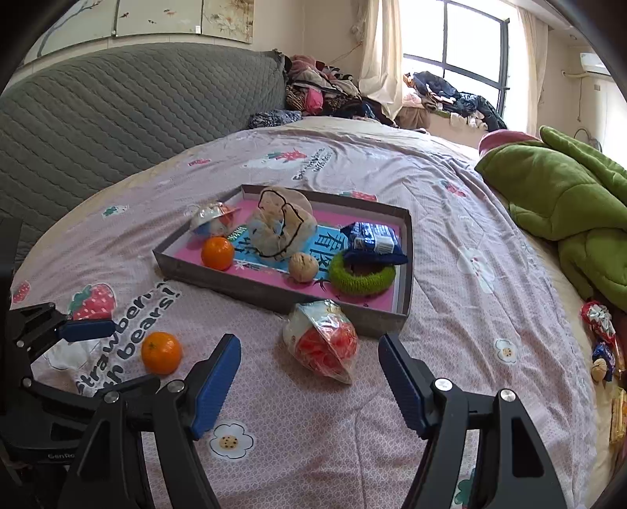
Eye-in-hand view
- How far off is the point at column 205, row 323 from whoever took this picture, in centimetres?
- The point at column 205, row 323 sits about 21.3 centimetres away.
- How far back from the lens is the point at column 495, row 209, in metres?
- 0.398 metres from the camera.
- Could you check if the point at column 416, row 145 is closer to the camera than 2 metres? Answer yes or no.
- Yes.
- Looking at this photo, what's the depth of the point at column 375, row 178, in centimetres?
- 50.9 centimetres or so.
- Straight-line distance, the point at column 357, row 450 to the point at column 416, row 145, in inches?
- They're about 46.1 inches apart.
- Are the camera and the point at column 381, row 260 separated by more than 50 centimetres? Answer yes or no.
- No.
